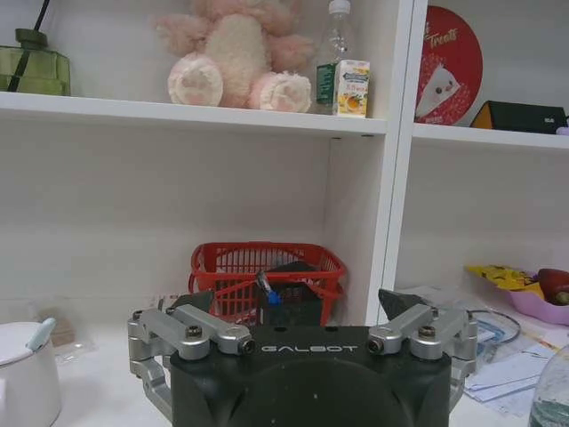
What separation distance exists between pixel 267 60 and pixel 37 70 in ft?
1.18

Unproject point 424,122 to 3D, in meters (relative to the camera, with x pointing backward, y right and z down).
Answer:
(-0.623, 0.261, -0.170)

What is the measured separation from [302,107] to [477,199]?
51.1cm

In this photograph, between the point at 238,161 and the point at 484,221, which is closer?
the point at 238,161

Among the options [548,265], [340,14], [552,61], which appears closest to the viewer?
[340,14]

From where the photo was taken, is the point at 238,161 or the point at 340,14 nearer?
the point at 340,14

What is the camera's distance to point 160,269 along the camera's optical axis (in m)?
0.67

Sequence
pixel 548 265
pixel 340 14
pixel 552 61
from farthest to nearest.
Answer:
pixel 548 265 > pixel 552 61 > pixel 340 14

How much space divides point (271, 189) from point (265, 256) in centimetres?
13.3

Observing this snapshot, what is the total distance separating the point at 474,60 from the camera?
0.62 meters

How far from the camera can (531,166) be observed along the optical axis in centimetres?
76.7

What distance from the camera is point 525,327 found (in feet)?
2.09

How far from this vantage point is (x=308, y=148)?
67.6cm

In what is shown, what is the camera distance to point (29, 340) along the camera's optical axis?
0.34 m

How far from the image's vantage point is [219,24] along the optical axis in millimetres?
520

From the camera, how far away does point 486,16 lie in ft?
2.22

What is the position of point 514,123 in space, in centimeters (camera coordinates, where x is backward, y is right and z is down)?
(-62.5, 42.6, -17.0)

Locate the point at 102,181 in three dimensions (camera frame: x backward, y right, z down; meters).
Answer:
(-0.624, -0.319, -0.064)

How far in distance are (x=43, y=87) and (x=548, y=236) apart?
1073mm

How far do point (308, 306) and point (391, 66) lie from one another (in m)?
0.32

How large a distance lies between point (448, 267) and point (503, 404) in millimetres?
388

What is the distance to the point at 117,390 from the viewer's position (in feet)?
1.37

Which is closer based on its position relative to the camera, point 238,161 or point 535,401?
point 535,401
